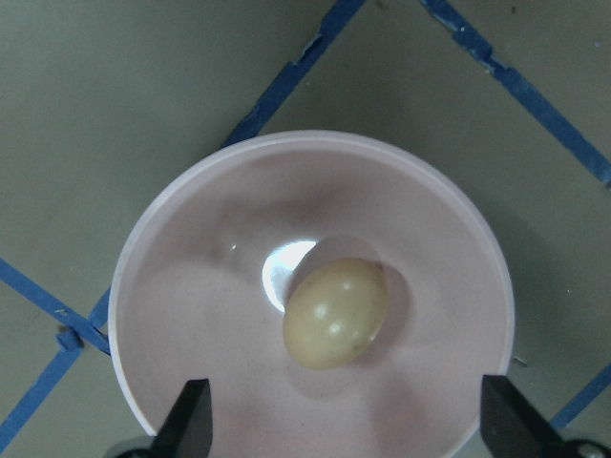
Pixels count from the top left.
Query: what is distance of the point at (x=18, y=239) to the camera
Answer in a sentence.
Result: In this image, the depth of the point at (x=18, y=239) is roughly 22.1 cm.
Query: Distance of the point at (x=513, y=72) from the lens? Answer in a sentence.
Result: By my estimate, the point at (x=513, y=72) is 21.2 cm from the camera.
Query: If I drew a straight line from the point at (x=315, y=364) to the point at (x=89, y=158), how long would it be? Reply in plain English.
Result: Straight-line distance, the point at (x=315, y=364) to the point at (x=89, y=158): 14.7 cm.
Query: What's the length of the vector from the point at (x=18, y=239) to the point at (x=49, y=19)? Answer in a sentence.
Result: The direct distance between the point at (x=18, y=239) and the point at (x=49, y=19) works out to 10.7 cm.
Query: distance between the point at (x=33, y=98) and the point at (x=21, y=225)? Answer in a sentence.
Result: Measured in 3D, the distance from the point at (x=33, y=98) to the point at (x=21, y=225) is 6.3 cm.
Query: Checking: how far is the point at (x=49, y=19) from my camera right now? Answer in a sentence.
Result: The distance between the lens and the point at (x=49, y=19) is 20.3 cm.
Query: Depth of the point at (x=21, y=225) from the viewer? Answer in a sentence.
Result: The point at (x=21, y=225) is at a depth of 22.0 cm.
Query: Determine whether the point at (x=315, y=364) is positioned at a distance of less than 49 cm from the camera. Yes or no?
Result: Yes
